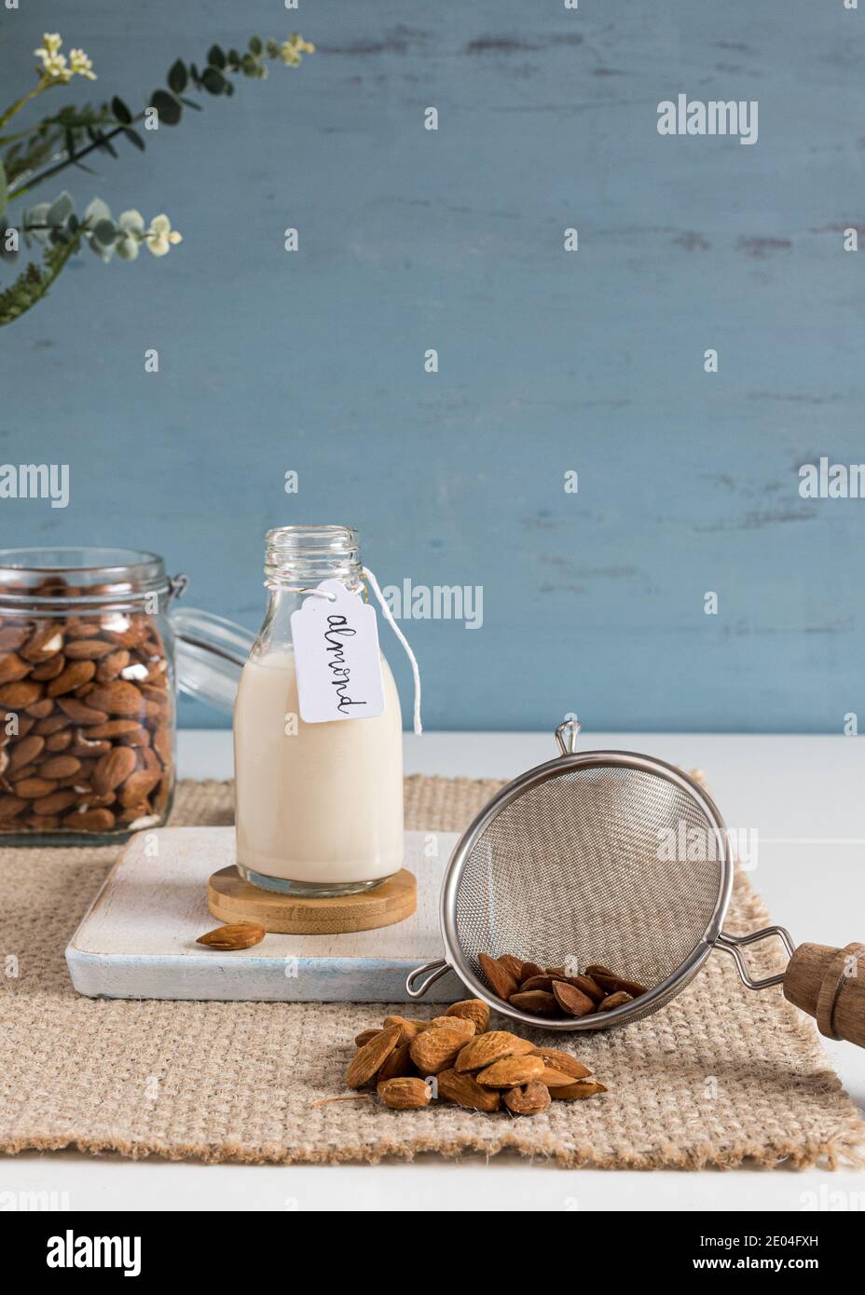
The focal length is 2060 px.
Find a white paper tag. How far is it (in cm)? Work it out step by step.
Location: (336, 657)
Opposite edges: (330, 580), (343, 719)
Span in pixels = √((343 − 330)² + (719 − 580)²) = 140 px
True span ≈ 5.3 cm
Depth = focal length × true span ÷ span in pixels = 2060 × 5.3 ÷ 140 = 78.0 cm
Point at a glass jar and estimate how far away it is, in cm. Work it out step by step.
Location: (315, 764)
Opposite edges: (296, 526), (322, 893)
Span in pixels = √((322 − 296)² + (893 − 526)²) = 368 px
True span ≈ 14.1 cm
Depth = focal length × true span ÷ span in pixels = 2060 × 14.1 ÷ 368 = 78.9 cm
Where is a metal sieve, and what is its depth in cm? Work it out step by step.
Location: (592, 879)
Opposite edges: (445, 899), (732, 864)
Span in pixels = √((732 − 445)² + (899 − 864)²) = 289 px
True span ≈ 10.7 cm
Depth = focal length × true span ÷ span in pixels = 2060 × 10.7 ÷ 289 = 76.3 cm
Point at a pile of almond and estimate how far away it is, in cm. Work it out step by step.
Location: (465, 1066)
Opposite edges: (356, 1053), (602, 1084)
Span in pixels = √((602 − 356)² + (1084 − 1053)²) = 248 px
True span ≈ 8.2 cm
Depth = focal length × true span ÷ span in pixels = 2060 × 8.2 ÷ 248 = 68.1 cm
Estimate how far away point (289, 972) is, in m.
0.76
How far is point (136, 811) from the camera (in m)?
0.96
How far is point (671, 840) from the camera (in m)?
0.76
